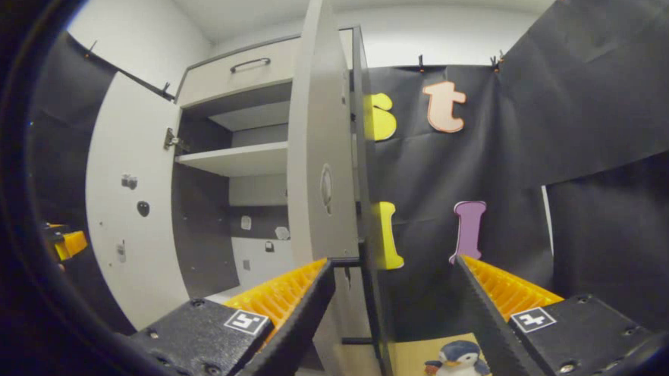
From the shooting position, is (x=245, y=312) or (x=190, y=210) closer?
(x=245, y=312)

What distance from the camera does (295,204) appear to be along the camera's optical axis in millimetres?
171

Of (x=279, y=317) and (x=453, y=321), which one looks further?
(x=453, y=321)

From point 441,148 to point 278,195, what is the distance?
666 millimetres

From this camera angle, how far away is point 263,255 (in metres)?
0.71

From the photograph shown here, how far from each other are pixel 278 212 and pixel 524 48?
117.8 cm

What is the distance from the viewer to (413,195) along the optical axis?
926 millimetres

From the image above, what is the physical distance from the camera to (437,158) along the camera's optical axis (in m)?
0.91

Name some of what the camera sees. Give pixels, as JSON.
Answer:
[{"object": "toy penguin", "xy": [456, 364]}]

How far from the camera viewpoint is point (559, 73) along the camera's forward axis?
46.0 cm

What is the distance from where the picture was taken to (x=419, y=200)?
91.8 centimetres

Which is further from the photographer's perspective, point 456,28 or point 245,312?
point 456,28

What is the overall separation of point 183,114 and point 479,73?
4.123 ft

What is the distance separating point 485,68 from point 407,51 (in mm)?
476

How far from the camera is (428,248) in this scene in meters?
0.89

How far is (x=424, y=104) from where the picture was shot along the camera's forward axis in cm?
96.3

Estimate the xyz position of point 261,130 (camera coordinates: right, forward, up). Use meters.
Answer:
(-0.245, 0.746, 0.201)

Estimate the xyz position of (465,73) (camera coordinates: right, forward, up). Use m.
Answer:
(0.619, 0.931, 0.638)
